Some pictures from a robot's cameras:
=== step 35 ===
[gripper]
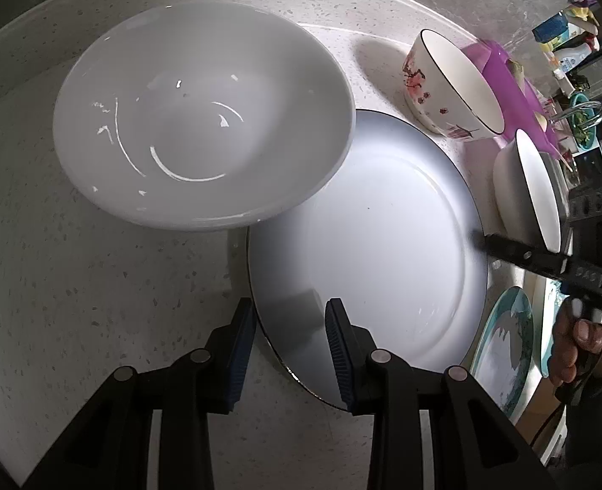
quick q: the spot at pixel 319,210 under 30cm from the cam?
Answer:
yes
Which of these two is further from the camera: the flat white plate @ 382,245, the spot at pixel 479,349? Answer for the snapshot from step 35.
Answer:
spot at pixel 479,349
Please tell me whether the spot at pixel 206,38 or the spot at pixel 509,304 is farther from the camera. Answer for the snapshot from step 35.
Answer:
spot at pixel 509,304
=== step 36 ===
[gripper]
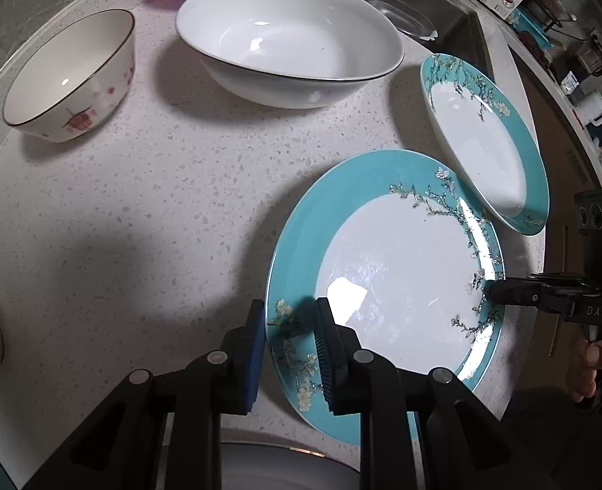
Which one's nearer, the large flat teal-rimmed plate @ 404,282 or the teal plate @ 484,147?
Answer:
large flat teal-rimmed plate
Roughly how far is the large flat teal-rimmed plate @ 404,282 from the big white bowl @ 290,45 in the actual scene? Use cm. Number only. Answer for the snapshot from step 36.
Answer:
19.2
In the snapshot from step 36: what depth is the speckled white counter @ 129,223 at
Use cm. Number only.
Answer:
11.7
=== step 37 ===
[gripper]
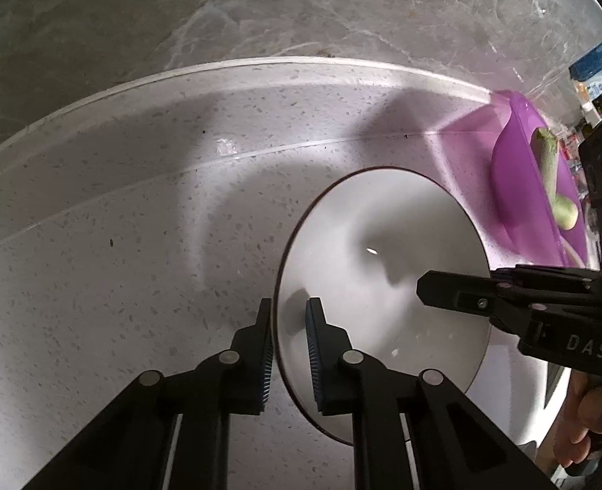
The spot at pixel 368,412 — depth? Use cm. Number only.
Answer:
5.2
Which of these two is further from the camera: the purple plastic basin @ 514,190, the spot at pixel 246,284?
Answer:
purple plastic basin @ 514,190
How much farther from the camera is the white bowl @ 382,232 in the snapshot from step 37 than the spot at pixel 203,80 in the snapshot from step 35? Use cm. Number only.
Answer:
4.6
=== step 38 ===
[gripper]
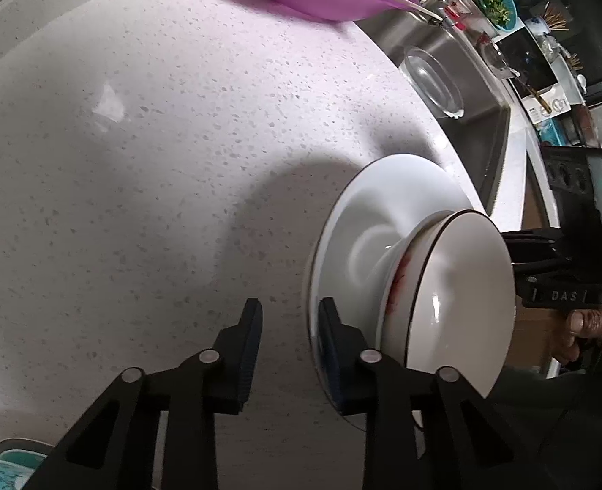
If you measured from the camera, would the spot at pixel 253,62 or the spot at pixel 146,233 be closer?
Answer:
spot at pixel 146,233
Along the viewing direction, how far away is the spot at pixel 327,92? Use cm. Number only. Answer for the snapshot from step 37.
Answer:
13.1
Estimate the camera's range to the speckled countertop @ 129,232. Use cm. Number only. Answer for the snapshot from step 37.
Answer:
14.2
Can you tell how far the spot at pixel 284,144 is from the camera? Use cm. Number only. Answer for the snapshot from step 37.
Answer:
17.3
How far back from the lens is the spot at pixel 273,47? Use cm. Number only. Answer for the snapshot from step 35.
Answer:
11.4
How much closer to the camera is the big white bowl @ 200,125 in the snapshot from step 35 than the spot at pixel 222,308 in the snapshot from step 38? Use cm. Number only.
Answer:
3.3
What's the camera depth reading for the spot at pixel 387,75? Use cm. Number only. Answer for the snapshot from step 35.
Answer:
17.4
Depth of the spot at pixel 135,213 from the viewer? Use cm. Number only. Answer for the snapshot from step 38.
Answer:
12.6
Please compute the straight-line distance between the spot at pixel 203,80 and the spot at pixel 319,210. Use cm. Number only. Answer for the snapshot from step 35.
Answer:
9.5
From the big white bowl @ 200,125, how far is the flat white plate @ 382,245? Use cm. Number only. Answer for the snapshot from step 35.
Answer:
11.5
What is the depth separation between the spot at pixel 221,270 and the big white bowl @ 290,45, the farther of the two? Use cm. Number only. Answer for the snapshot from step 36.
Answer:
3.9
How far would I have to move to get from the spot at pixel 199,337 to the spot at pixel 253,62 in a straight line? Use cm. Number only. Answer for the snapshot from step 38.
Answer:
20.1
